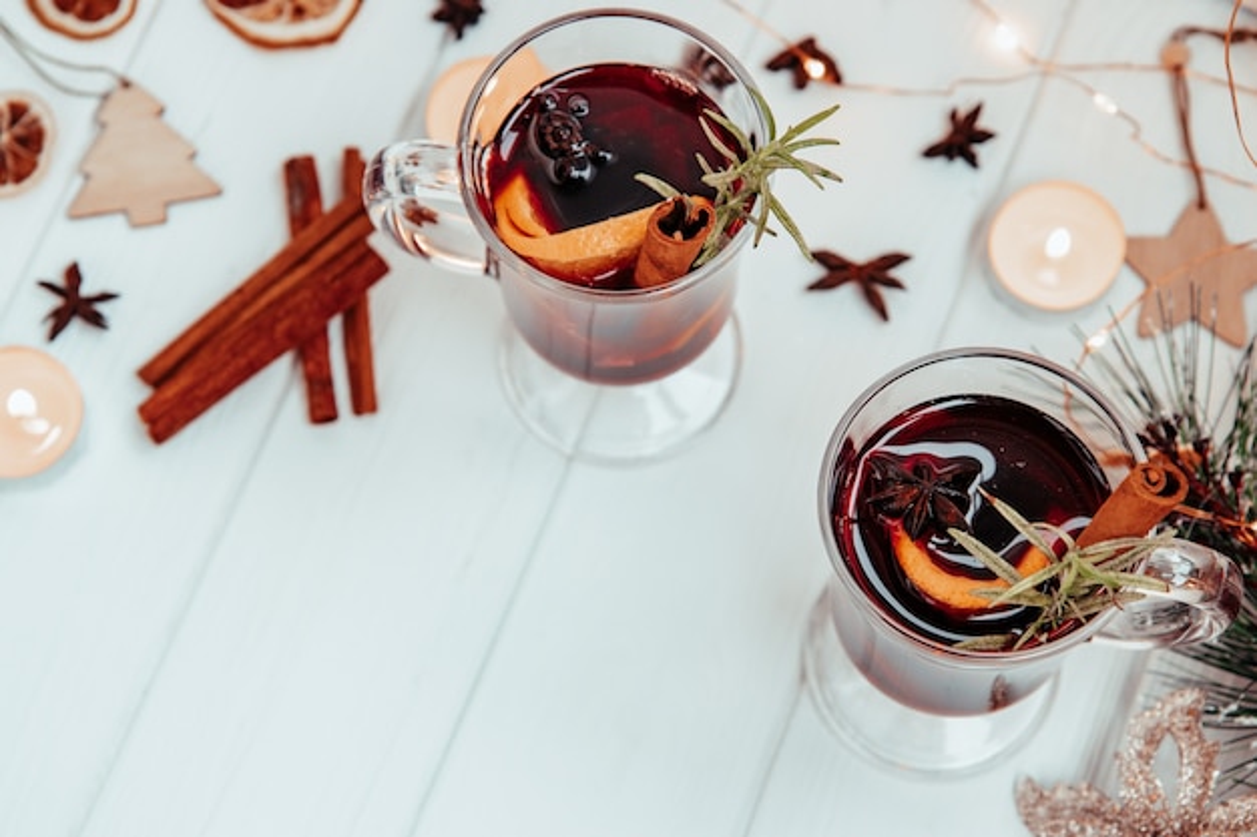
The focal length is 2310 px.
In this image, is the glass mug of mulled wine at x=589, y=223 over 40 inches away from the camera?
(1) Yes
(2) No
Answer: 2
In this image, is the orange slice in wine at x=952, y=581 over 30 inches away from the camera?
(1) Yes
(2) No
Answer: 2
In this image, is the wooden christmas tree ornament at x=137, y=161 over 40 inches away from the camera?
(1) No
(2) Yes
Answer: 1
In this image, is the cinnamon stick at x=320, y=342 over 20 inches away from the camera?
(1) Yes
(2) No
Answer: 1
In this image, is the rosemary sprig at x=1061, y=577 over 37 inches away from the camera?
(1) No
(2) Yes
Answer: 1
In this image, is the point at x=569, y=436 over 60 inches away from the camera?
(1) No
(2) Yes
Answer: 1
